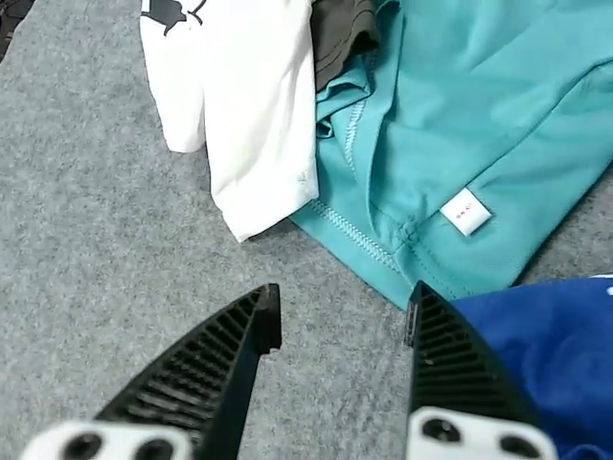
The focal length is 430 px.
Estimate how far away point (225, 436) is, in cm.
8.7
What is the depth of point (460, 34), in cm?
21.5
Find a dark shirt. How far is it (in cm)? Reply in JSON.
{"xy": [340, 28], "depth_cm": 23.6}
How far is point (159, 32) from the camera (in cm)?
28.3
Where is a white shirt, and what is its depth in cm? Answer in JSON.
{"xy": [238, 95], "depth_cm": 25.0}
